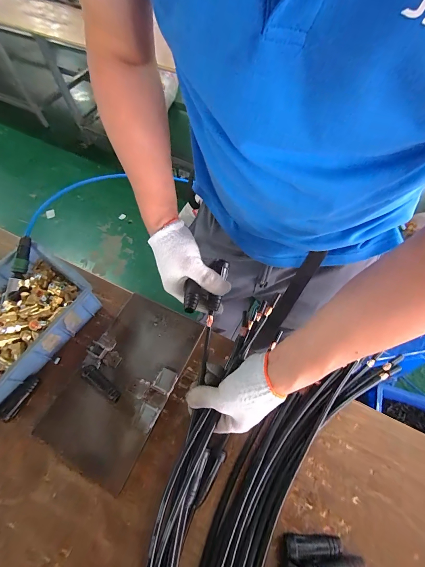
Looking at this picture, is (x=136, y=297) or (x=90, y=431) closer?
(x=90, y=431)

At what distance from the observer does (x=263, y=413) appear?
0.353 metres

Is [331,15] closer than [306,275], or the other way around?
[331,15]

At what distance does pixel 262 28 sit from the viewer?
180 millimetres

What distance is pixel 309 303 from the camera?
56.7 cm

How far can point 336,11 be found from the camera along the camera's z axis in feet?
0.527

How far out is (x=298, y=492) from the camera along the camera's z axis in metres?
0.426

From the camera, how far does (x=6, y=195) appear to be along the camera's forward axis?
2.024 m

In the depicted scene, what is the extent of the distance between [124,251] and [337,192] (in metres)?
1.477

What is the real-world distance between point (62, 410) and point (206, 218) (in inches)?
17.54

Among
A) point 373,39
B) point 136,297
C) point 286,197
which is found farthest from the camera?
point 136,297

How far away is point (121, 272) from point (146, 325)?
42.48 inches

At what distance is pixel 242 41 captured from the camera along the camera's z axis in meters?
0.189

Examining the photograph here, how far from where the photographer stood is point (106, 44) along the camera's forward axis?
33.0 centimetres

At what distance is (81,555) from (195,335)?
0.358 m

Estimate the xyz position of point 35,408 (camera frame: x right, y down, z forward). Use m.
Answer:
(-0.316, 0.224, 0.500)

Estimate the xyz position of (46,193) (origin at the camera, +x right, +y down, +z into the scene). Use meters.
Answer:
(-1.099, -0.596, 1.848)

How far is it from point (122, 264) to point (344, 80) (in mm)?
1513

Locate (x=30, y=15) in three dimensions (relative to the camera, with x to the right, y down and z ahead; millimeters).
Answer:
(-877, -1289, 1343)

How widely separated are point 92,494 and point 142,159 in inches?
20.18

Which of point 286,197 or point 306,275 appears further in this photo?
point 306,275

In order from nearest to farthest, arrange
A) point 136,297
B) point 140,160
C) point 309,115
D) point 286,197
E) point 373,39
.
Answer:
point 373,39
point 309,115
point 286,197
point 140,160
point 136,297

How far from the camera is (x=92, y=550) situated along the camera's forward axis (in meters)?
0.406
